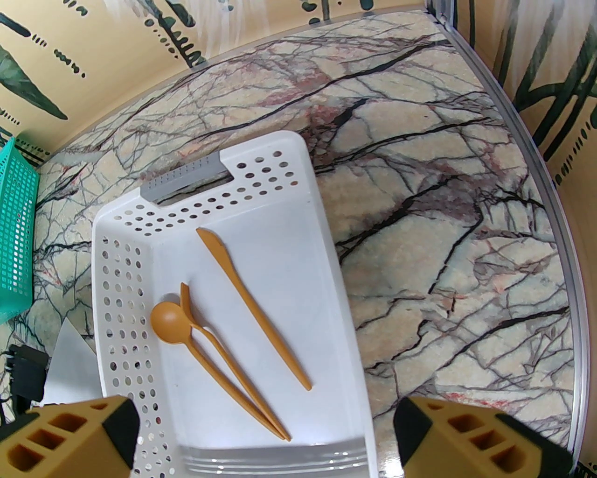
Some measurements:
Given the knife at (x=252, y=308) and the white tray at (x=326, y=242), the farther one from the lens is the knife.
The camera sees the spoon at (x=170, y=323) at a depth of 11.5 inches.
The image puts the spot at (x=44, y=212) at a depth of 17.8 inches.
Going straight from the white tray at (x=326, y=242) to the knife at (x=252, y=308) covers 4.3 inches.
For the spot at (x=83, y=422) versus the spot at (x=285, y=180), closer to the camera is the spot at (x=83, y=422).
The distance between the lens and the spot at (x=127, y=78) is 16.4 inches.
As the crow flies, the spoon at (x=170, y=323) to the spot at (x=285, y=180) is 6.9 inches.
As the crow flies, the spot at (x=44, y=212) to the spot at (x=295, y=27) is 20.6 inches.
